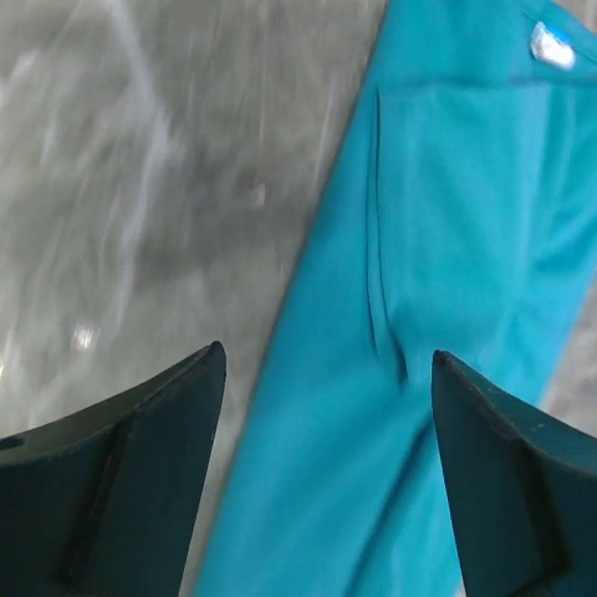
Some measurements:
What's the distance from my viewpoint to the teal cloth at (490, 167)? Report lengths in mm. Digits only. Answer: 244
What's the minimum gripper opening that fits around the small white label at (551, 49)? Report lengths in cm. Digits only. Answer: 1.7
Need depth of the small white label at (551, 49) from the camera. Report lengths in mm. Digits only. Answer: 250
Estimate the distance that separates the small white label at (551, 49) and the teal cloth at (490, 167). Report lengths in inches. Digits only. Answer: 2.8
